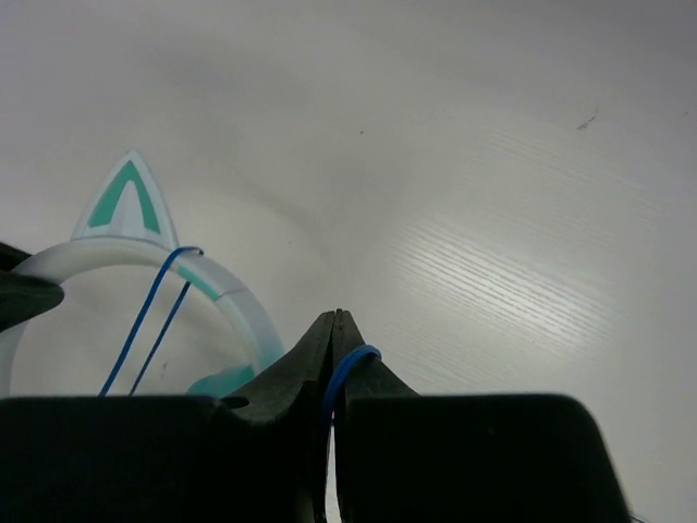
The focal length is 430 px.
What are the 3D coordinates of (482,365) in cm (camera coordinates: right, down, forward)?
(9.7, 7.4, 31.6)

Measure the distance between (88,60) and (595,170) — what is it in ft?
1.418

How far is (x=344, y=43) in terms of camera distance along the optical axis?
1.187 ft

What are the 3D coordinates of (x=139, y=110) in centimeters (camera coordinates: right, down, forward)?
(-17.7, -12.9, 35.8)

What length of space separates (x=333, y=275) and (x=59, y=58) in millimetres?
306

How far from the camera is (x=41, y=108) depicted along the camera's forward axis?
1.186 ft

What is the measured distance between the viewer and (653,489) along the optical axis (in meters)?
0.298

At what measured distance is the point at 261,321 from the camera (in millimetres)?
199

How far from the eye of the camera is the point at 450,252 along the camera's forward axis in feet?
1.082

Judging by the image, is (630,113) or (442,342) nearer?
(442,342)

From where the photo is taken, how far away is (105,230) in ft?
0.632

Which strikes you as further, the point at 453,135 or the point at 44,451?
the point at 453,135

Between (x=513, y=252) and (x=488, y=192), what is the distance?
51mm

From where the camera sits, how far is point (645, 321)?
0.316 meters

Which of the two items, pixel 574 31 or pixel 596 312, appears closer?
pixel 596 312

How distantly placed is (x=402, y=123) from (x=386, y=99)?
25 millimetres

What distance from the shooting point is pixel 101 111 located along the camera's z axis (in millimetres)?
359

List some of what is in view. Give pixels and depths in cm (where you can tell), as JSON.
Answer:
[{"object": "cord", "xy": [351, 361]}, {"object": "ear cup", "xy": [218, 381]}, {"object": "headband", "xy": [234, 300], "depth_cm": 19.1}]
